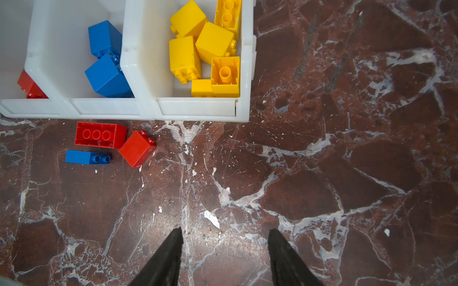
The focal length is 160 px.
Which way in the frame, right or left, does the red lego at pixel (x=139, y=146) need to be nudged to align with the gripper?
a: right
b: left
a
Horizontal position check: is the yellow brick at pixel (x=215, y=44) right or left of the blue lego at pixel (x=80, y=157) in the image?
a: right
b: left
a
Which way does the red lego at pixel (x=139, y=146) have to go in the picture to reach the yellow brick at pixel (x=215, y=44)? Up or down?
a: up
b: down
a
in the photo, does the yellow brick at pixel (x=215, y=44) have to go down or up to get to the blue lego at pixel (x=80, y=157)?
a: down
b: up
a
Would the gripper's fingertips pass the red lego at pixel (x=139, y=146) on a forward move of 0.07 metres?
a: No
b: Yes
a
